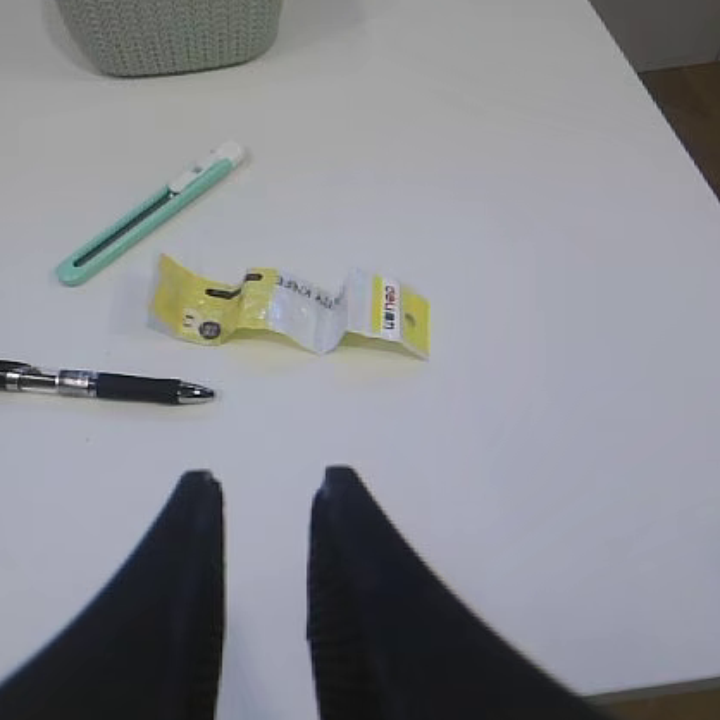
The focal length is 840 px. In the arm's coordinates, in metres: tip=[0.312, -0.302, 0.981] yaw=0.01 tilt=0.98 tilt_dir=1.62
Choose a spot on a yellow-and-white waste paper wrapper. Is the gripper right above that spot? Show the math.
Yellow-and-white waste paper wrapper: pixel (202, 310)
Where the gripper would land: (282, 707)
Offset right in the image ~ -0.035 m
Offset up in the image ~ 0.180 m
Image right, in the arm's axes = (cos(yaw), sin(yaw)) = (cos(0.01), sin(0.01)) = (1.000, 0.010)
Image up, in the arm's axes = (-sin(yaw), cos(yaw)) = (-0.010, 1.000)
Move = offset right * image right + offset up * image up = -0.035 * (1.000, 0.010) + 0.180 * (-0.010, 1.000) = (-0.037, 0.180) m
Target = tip + move = (0.312, -0.302) + (-0.037, 0.180) = (0.275, -0.122) m
Length of the move = sqrt((-0.037)**2 + 0.180**2) = 0.184 m
Lined up (within 0.02 m)? 0.184 >= 0.02, so no
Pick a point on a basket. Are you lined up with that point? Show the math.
Basket: pixel (148, 4)
Where the gripper would land: (282, 707)
Offset right in the image ~ -0.067 m
Offset up in the image ~ 0.367 m
Image right, in the arm's axes = (cos(yaw), sin(yaw)) = (cos(0.01), sin(0.01)) = (1.000, 0.010)
Image up, in the arm's axes = (-sin(yaw), cos(yaw)) = (-0.010, 1.000)
Move = offset right * image right + offset up * image up = -0.067 * (1.000, 0.010) + 0.367 * (-0.010, 1.000) = (-0.071, 0.366) m
Target = tip + move = (0.312, -0.302) + (-0.071, 0.366) = (0.241, 0.064) m
Length of the move = sqrt((-0.071)**2 + 0.366**2) = 0.373 m
Lined up (within 0.02 m)? 0.373 >= 0.02, so no
